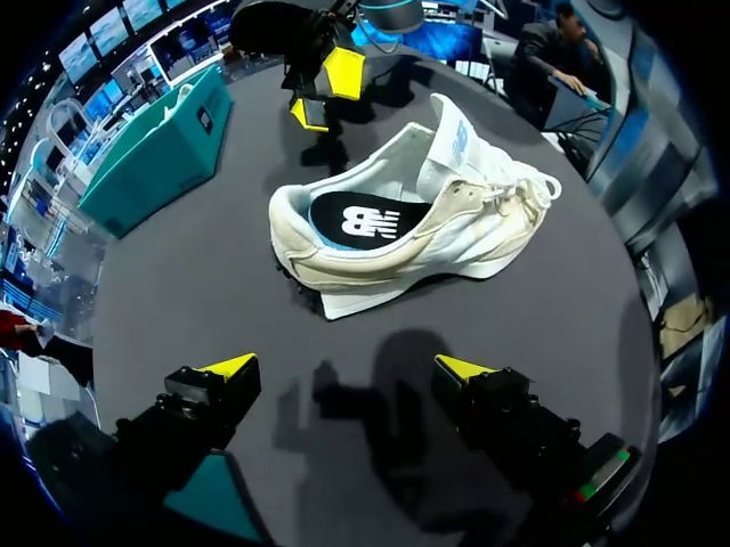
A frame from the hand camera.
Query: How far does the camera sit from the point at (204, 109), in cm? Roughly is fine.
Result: 31cm.
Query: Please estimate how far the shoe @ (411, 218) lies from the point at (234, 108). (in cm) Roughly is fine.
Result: They're about 59cm apart.
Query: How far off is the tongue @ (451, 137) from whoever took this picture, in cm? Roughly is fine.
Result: 11cm or so.
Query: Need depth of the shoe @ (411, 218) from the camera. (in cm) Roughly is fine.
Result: 19cm from the camera.
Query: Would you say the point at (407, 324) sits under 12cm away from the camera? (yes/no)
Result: No
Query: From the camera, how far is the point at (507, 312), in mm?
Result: It's about 202mm away.
